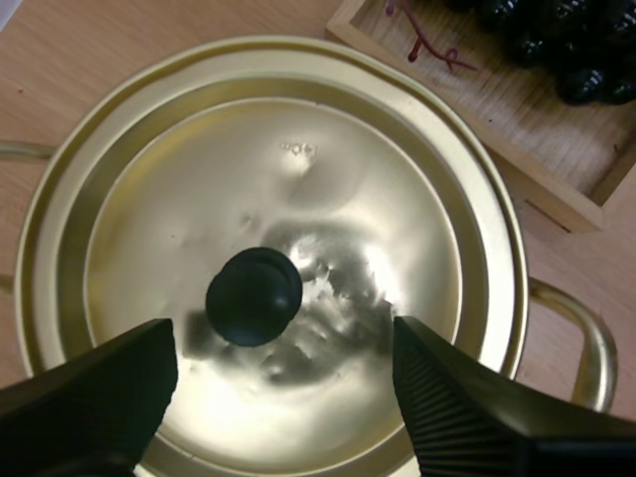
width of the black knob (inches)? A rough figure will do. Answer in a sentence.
The breadth of the black knob is about 1 inch.
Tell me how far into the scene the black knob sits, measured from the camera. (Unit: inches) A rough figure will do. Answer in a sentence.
The camera sees the black knob at a depth of 4 inches.
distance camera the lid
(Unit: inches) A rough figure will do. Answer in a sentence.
The distance between the camera and the lid comes out to 5 inches.
